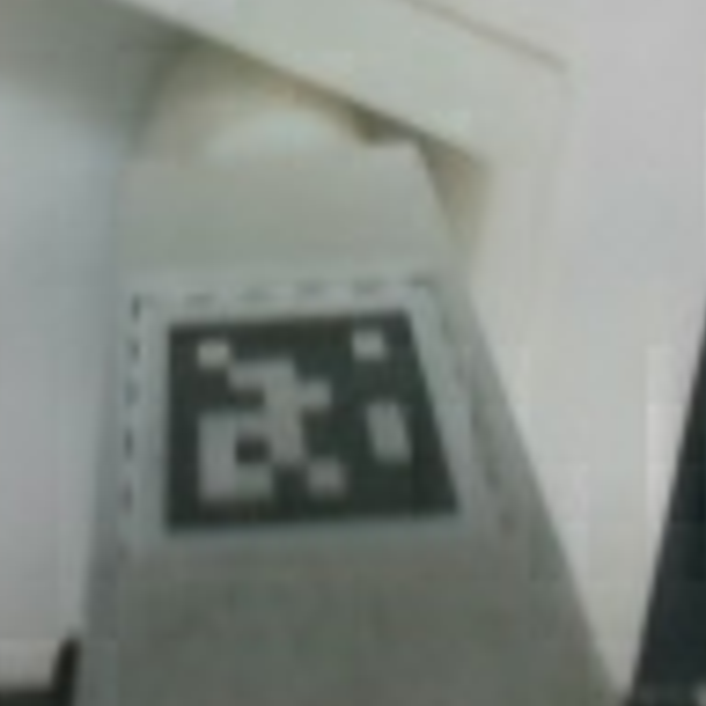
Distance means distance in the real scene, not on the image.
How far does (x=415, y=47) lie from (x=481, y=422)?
40 millimetres

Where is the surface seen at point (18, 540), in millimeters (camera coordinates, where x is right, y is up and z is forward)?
(-44, -14, 152)

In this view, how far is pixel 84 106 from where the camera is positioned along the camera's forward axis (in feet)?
0.464

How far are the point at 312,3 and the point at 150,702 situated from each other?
5.8 cm

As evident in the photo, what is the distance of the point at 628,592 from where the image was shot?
0.437 ft

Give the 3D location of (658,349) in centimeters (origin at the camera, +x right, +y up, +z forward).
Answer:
(3.2, 0.0, 12.8)

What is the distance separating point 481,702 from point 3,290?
0.093 meters

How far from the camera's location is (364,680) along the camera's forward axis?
69 millimetres

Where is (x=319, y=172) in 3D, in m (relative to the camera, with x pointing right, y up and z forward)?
(-0.003, 0.010, 0.120)

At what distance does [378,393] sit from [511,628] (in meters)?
0.017

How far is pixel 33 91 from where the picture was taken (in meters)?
0.140

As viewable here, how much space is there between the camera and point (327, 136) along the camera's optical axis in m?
0.123

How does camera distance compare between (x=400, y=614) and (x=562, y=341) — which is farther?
(x=562, y=341)

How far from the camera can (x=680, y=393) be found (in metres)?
0.129

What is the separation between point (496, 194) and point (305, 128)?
2.0 cm

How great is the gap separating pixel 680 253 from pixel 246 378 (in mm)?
59

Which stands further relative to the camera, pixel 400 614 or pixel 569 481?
pixel 569 481

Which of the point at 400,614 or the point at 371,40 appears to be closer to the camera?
the point at 400,614

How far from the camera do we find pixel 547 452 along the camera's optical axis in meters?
0.130

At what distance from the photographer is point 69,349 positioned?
0.148 metres

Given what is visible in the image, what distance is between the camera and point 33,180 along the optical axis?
142mm
